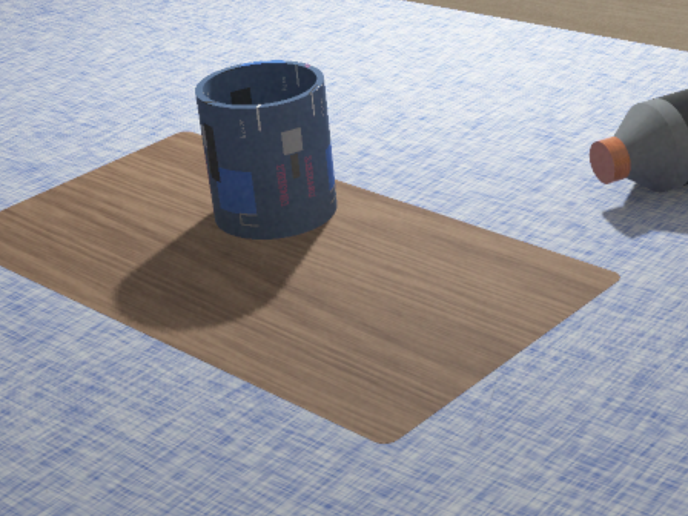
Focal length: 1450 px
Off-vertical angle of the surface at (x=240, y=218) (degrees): 1°
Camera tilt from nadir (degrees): 62°
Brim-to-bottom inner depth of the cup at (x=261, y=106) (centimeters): 9.0 cm
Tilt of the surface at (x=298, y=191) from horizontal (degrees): 90°
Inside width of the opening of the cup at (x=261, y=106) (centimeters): 7.6 cm
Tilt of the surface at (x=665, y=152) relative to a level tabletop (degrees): 77°
